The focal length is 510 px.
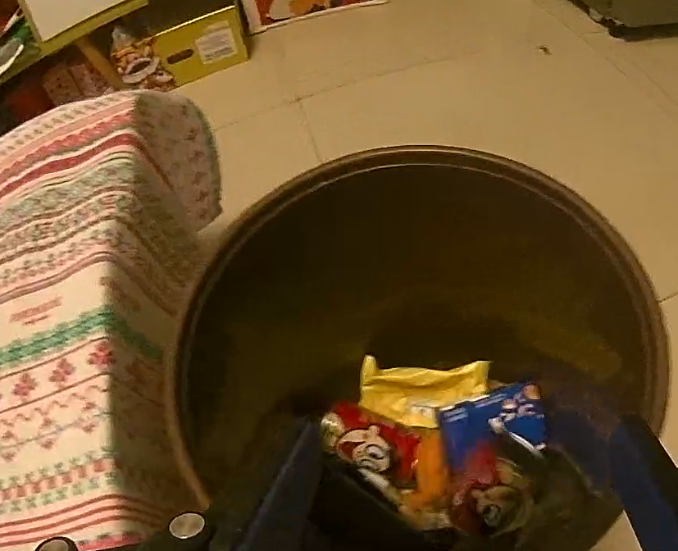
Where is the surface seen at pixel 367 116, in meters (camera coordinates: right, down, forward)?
(0.038, -0.257, 0.791)

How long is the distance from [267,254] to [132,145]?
0.145m

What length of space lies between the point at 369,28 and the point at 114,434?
3.163 ft

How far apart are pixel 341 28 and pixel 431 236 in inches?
32.26

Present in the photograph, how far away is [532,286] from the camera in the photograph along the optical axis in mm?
325

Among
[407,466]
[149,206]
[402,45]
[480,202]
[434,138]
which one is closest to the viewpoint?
[480,202]

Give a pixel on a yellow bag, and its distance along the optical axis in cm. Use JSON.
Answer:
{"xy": [418, 389], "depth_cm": 43.2}

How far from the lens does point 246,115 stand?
86.1cm

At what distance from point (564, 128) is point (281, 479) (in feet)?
2.466

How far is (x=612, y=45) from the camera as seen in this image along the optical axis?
2.683 ft

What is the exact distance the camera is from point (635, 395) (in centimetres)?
20.8

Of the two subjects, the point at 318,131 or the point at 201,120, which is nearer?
the point at 201,120

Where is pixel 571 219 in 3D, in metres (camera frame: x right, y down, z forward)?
(0.129, -0.033, 0.262)

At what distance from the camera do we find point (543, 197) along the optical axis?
272 mm

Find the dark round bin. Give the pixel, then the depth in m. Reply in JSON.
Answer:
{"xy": [423, 242], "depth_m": 0.345}

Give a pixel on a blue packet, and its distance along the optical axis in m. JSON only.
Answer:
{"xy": [492, 417], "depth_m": 0.399}

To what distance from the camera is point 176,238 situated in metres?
0.379

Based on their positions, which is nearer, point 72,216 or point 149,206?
point 72,216

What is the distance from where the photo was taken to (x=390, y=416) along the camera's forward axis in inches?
16.86

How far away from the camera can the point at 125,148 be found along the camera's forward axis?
34.3cm
